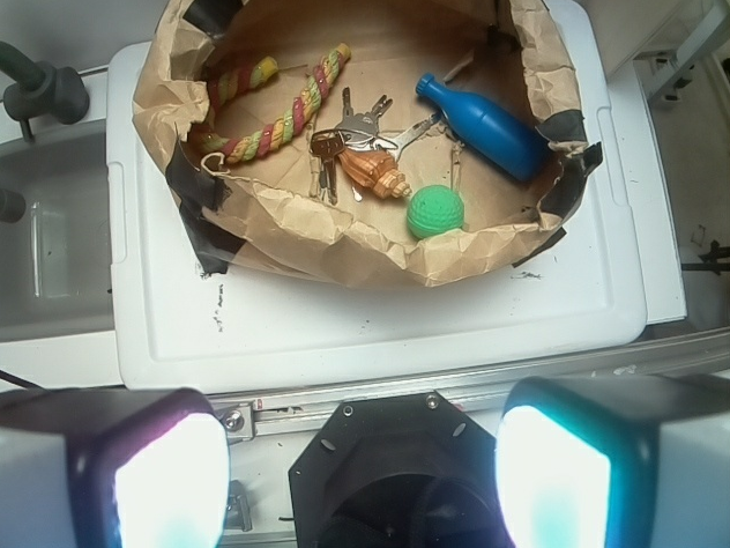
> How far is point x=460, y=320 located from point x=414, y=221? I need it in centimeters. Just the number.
8.2
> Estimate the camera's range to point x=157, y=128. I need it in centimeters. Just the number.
18.9
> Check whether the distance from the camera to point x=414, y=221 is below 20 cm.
no
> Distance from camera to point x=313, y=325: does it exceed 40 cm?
no
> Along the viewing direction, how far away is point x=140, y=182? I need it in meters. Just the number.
0.292
